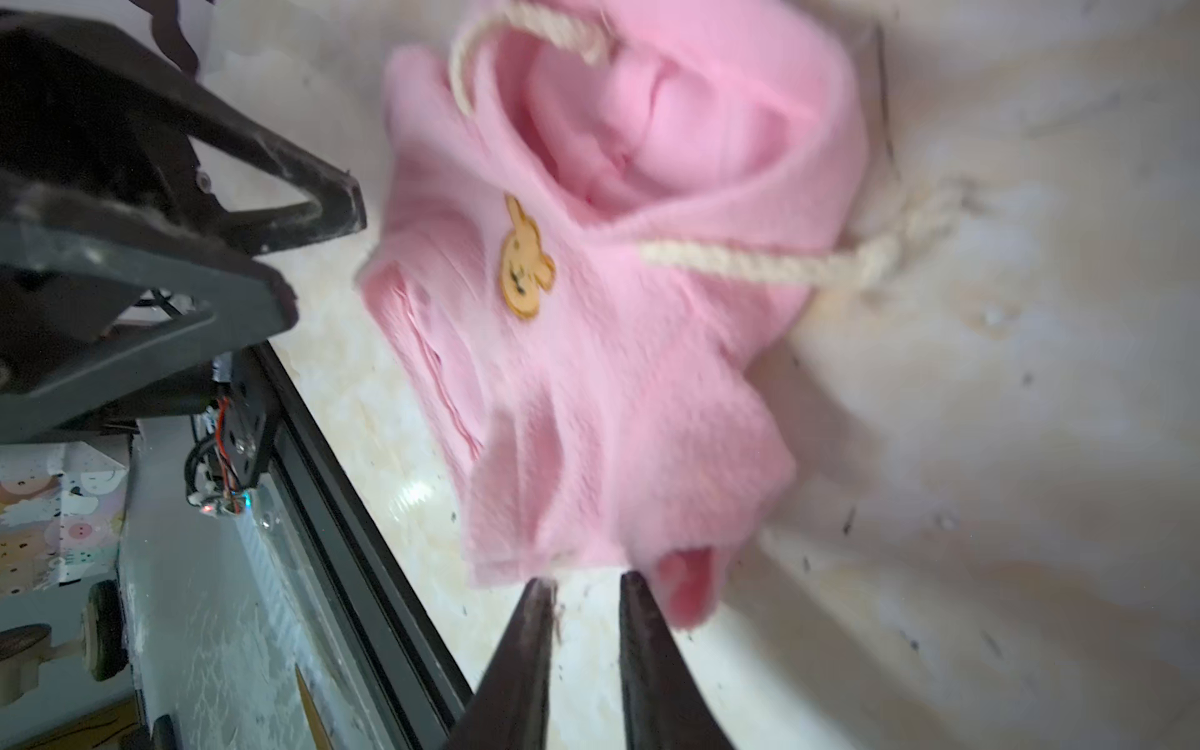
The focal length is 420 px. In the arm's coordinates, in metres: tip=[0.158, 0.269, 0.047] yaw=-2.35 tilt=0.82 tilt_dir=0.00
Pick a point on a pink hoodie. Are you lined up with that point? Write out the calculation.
Pink hoodie: pixel (577, 357)
Going straight down, the gripper lands at: (651, 548)
Error right in the image ≈ -0.011 m
Error up in the image ≈ 0.051 m
Image right, in the arm's axes = (cos(yaw), sin(yaw)) = (cos(-2.35), sin(-2.35)) = (-0.703, -0.711)
Image up, in the arm's axes = (-sin(yaw), cos(yaw)) = (0.711, -0.703)
Move = error right * image right + error up * image up = -0.011 * (-0.703, -0.711) + 0.051 * (0.711, -0.703) = (0.044, -0.028) m
Goal = tip + move = (0.158, 0.269) + (0.044, -0.028) = (0.202, 0.241) m
Distance to move = sqrt(0.044^2 + (-0.028)^2) = 0.052 m
Lined up (within 0.02 m)? 0.052 >= 0.02, so no
